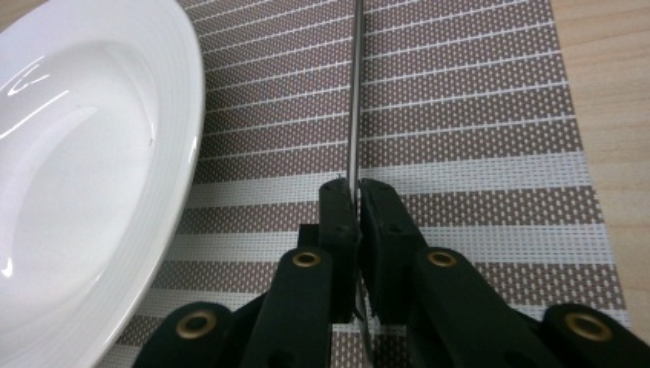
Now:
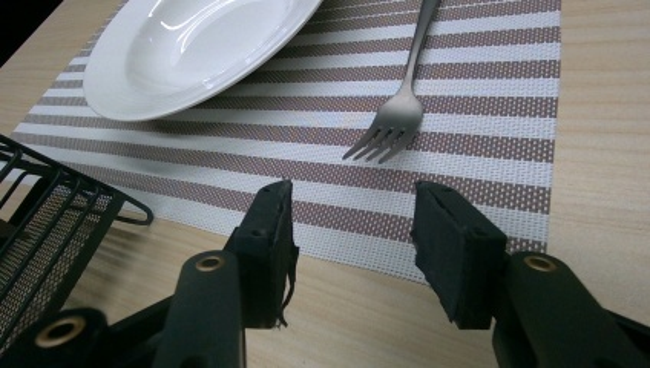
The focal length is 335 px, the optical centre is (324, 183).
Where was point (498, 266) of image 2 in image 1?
on the gripper
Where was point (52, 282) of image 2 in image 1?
out of view
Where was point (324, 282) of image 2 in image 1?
out of view
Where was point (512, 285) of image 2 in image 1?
on the gripper
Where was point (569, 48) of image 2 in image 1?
[622, 234]
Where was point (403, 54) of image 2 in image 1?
hidden
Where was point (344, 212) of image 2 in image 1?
out of view
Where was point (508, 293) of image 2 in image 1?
on the gripper
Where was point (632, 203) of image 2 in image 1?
out of view
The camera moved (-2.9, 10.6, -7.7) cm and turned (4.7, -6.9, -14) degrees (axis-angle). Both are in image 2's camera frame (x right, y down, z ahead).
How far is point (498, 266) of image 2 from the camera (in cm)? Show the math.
In image 1: it moves with the camera, so can't triangulate
Estimated depth ~ 7.0 cm
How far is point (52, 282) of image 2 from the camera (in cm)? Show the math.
In image 1: out of view, so can't triangulate
Estimated depth ~ 16.8 cm
